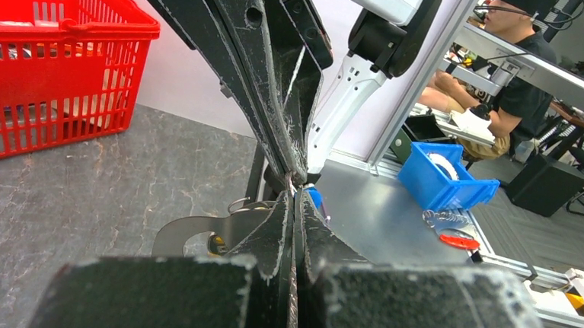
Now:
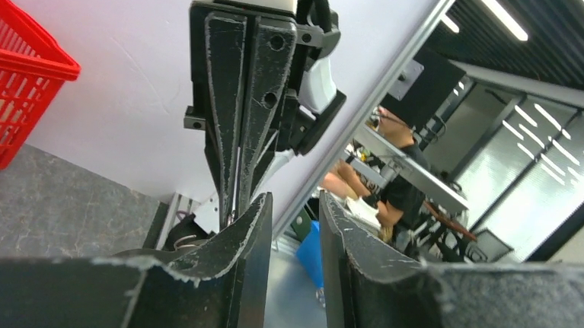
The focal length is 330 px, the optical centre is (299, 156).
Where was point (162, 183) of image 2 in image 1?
hidden
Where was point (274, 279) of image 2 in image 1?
[377, 205]
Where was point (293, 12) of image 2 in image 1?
out of view
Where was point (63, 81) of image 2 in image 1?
[149, 41]
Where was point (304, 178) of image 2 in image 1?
[399, 98]
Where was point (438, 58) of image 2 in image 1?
out of view
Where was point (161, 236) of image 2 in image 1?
[262, 175]
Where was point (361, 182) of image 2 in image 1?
[466, 91]
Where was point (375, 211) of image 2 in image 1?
[487, 123]
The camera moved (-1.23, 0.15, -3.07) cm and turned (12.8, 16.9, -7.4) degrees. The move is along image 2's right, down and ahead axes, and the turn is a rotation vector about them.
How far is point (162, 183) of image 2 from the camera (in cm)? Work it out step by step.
Same point in image 1: hidden, so can't triangulate
Depth by eye ≈ 82.4 cm
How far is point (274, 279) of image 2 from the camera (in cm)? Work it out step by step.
Same point in image 1: (377, 205)
Lens distortion: small
Without the rotation = (377, 205) rotated by (-12.8, -16.9, 7.4) degrees = (268, 286)
Parallax in y = 286 - 279 = 7 px, too small to triangulate
Depth by eye ≈ 78.4 cm
